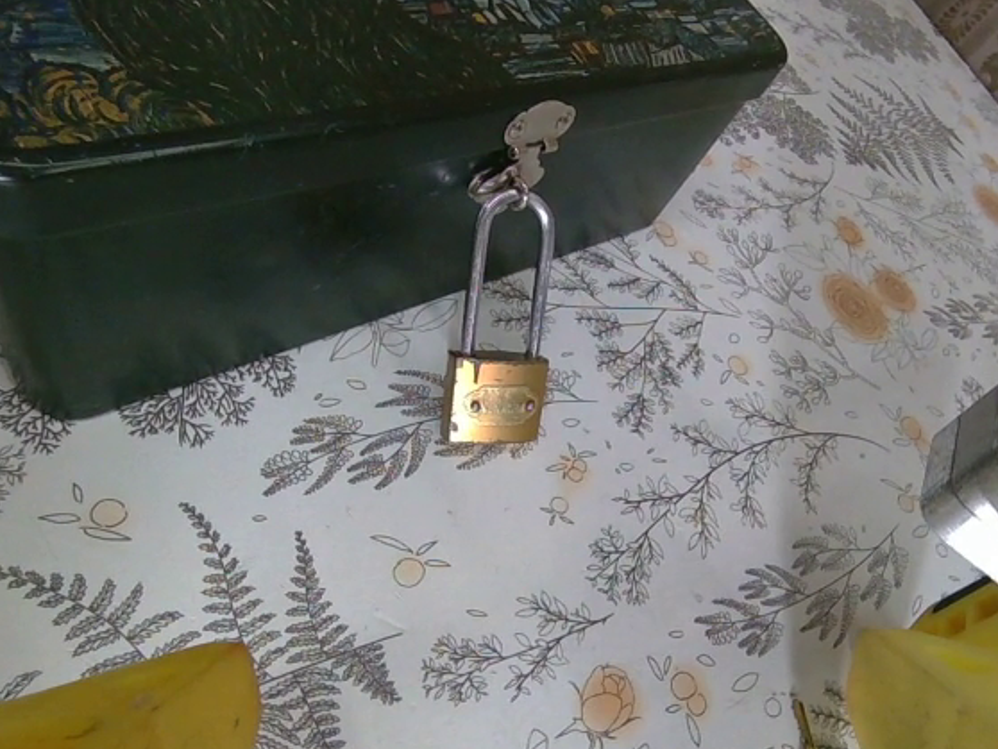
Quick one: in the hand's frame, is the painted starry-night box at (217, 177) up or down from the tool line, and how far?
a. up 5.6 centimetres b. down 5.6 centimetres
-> a
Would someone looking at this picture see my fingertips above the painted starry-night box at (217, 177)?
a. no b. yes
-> a
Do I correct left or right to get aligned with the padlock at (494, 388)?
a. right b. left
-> b
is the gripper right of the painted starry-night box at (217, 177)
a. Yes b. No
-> a
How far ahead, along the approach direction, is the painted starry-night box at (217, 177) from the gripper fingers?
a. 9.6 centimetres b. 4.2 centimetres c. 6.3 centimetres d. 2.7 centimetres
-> c
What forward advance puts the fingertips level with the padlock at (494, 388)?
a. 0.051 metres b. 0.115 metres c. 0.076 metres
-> b
